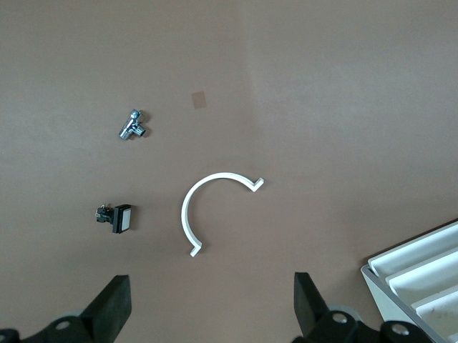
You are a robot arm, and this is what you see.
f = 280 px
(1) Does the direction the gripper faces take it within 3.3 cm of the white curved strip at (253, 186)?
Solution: no
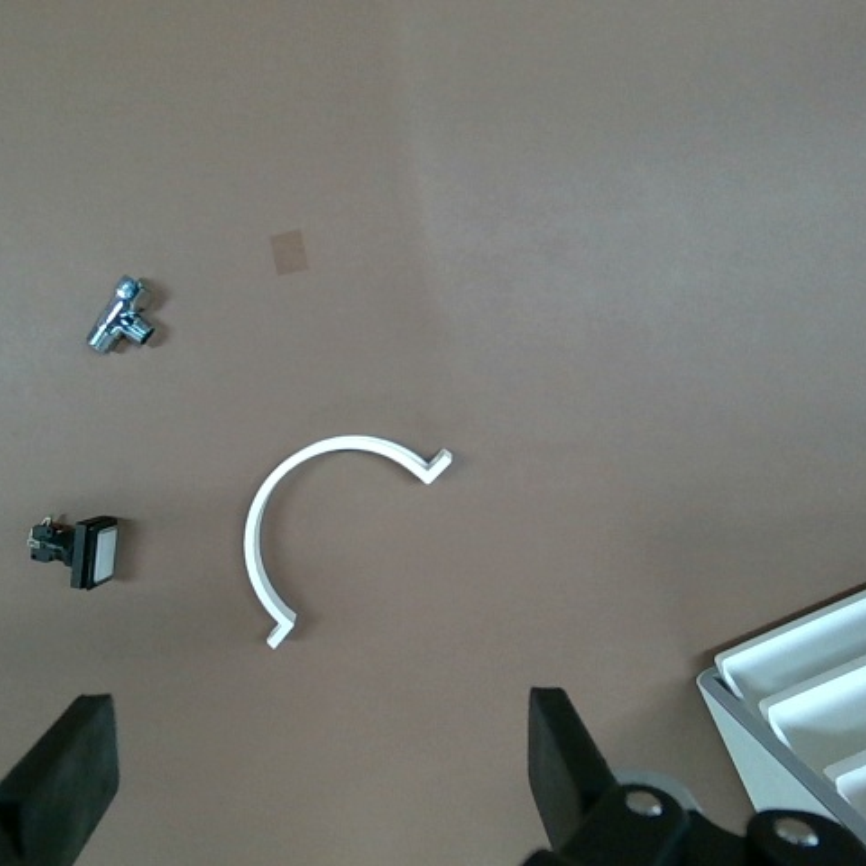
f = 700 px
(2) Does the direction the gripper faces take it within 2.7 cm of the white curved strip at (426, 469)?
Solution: no
